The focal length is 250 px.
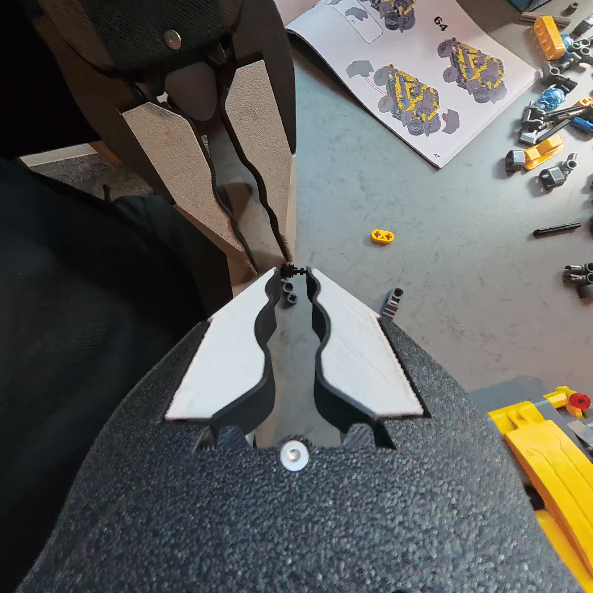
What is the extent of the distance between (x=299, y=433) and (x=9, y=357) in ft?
0.497

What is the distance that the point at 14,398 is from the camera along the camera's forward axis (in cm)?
11.3

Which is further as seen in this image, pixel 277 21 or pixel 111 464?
pixel 277 21

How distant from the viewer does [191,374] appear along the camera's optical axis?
0.073 meters

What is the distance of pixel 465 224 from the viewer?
7.08 inches

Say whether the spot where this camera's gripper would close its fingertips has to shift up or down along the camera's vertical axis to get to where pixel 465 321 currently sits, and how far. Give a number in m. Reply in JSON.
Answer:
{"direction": "down", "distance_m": 0.031}

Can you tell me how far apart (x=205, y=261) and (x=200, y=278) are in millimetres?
21

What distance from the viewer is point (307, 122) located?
0.198 metres

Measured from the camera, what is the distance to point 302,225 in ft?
0.596

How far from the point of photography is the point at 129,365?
16.3 cm

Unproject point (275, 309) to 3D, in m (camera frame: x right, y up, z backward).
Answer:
(-0.014, -0.009, -0.170)

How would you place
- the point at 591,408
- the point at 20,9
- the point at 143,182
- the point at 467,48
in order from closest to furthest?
the point at 591,408 → the point at 20,9 → the point at 467,48 → the point at 143,182

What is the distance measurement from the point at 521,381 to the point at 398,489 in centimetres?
16.8

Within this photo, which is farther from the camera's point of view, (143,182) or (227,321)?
(143,182)

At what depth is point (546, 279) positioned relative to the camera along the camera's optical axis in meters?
0.171

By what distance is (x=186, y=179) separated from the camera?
126 millimetres

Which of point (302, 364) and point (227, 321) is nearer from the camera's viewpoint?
point (227, 321)

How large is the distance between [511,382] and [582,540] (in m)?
0.077

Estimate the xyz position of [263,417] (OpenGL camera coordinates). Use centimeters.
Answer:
(-1.0, -3.6, -7.4)

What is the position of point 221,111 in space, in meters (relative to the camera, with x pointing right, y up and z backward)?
(-0.035, 0.087, -0.117)

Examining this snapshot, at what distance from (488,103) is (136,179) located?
43.81 inches

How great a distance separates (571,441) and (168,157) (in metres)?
0.232

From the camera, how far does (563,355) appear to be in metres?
0.161

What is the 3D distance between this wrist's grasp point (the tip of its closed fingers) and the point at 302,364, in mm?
60

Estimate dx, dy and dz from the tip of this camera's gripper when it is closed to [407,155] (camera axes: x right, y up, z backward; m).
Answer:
(0.086, 0.094, -0.039)

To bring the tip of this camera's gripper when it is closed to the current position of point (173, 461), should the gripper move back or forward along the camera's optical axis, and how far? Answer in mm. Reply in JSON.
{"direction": "back", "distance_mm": 99}

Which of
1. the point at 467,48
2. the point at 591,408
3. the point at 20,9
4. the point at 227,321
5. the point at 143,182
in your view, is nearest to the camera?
the point at 227,321
